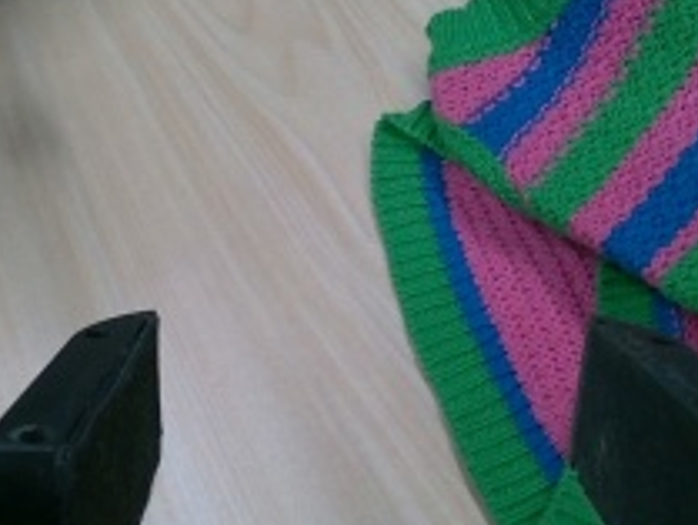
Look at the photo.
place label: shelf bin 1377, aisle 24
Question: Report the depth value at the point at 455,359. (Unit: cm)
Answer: 21.4

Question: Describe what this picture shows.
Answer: A striped knitted item in green, pink and blue lies partly folded on a pale wood-grain surface, with two dark gripper fingers at the lower edges of the view.

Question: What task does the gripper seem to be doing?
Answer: It seems to be handling or folding a piece of knitwear.

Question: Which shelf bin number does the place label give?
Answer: The label gives shelf bin 1377.

